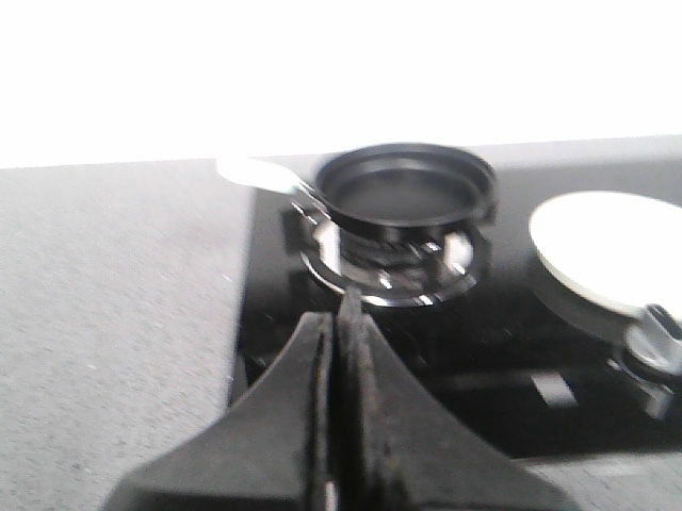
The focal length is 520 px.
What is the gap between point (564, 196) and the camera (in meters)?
0.609

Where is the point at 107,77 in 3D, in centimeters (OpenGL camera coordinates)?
(-30.1, 19.9, -67.6)

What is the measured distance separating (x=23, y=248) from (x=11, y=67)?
262 mm

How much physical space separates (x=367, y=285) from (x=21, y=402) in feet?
0.900

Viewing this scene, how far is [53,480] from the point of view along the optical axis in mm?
324

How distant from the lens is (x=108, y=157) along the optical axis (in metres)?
0.737

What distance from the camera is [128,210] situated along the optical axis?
0.613 meters

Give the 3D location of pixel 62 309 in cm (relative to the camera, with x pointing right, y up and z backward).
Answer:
(-24.7, -6.8, -46.5)

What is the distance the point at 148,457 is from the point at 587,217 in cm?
46.0

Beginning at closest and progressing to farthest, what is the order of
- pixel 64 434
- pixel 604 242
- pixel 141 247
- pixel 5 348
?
pixel 64 434 < pixel 5 348 < pixel 604 242 < pixel 141 247

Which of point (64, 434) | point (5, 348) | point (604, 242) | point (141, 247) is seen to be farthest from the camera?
point (141, 247)

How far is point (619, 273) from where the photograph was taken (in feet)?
1.534

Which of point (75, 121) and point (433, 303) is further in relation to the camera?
point (75, 121)

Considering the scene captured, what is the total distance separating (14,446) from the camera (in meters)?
0.346

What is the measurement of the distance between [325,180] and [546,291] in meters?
0.221

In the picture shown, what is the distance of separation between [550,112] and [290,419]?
2.554ft

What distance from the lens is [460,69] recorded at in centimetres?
71.1

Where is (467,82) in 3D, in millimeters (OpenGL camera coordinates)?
(172, 205, -721)

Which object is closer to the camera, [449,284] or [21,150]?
[449,284]

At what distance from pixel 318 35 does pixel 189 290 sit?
1.231 feet

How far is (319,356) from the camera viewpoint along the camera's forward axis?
9.4 centimetres

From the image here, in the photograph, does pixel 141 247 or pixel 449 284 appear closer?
pixel 449 284

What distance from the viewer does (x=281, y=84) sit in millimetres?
702
